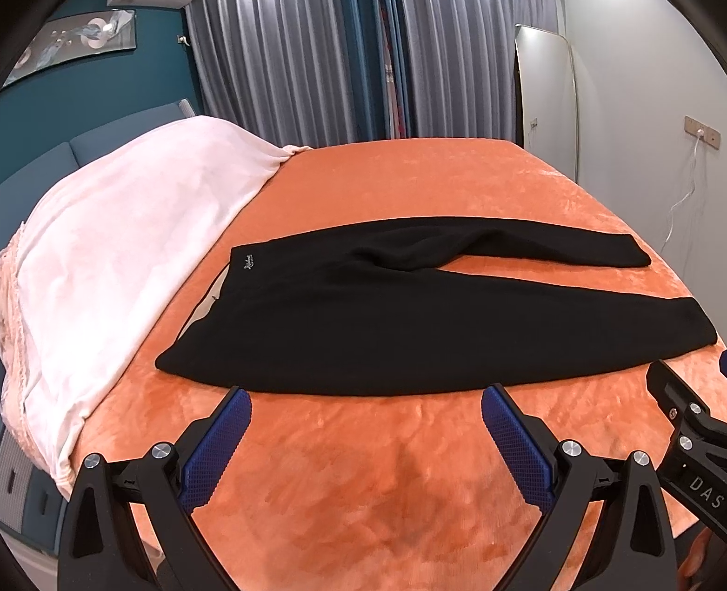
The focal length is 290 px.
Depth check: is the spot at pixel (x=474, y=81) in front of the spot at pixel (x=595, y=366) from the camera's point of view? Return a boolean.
false
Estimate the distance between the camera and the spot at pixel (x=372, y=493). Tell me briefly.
It's roughly 211 mm from the lens.
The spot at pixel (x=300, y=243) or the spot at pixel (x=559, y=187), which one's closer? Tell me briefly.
Closer: the spot at pixel (x=300, y=243)
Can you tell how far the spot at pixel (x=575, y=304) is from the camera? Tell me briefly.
About 336 mm.
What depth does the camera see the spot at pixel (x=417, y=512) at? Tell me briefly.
It's about 190 mm away.
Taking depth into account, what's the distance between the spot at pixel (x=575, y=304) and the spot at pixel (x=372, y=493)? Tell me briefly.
Roughly 363 mm in a straight line.
